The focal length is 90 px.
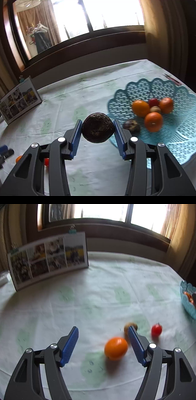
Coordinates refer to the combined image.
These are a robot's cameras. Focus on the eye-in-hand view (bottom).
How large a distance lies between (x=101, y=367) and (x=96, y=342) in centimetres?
4.9

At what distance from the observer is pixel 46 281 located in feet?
0.894

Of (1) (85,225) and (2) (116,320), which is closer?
(2) (116,320)

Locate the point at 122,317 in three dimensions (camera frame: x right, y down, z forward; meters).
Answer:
(0.054, 0.035, 0.200)

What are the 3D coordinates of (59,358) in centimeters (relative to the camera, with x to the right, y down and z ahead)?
(-3.3, 4.7, 6.3)

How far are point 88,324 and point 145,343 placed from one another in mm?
125

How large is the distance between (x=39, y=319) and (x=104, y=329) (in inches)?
5.87

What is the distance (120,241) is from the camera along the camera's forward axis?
0.601m

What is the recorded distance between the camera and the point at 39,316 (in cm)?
18.5

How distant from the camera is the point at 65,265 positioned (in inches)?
11.58

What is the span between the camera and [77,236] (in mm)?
259

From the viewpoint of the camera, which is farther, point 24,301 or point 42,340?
point 24,301

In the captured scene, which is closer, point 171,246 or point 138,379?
point 138,379

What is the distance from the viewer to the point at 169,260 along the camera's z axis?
682 mm

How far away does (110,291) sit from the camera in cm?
25.6

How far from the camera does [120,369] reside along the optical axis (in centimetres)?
12.6

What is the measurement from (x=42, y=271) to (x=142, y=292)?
33.5 cm

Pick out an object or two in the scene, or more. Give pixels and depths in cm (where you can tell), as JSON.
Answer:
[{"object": "red tomato", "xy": [156, 330], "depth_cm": 16.0}, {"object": "small brown fruit", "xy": [132, 324]}, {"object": "photo board", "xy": [48, 260], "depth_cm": 25.5}, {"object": "orange", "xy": [116, 348], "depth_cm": 12.5}]
